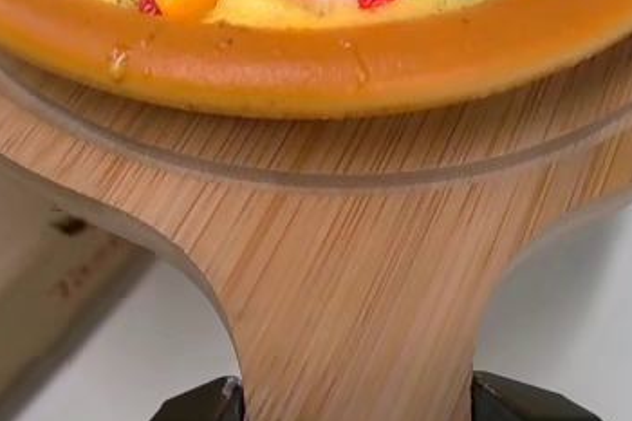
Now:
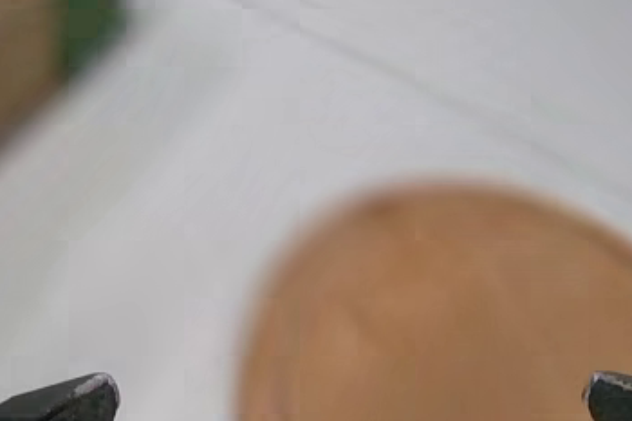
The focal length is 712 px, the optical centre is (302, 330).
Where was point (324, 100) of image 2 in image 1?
hidden
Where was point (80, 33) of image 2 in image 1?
hidden
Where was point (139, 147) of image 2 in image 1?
hidden
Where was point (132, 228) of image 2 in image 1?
hidden
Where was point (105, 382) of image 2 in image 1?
on the gripper
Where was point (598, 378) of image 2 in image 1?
on the gripper
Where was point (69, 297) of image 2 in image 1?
out of view
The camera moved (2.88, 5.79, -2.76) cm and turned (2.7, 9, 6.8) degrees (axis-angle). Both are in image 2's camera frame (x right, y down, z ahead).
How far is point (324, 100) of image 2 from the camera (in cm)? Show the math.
In image 1: hidden, so can't triangulate
Estimated depth ≈ 28.3 cm
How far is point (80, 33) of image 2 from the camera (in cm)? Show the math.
In image 1: hidden, so can't triangulate
Estimated depth ≈ 24.7 cm
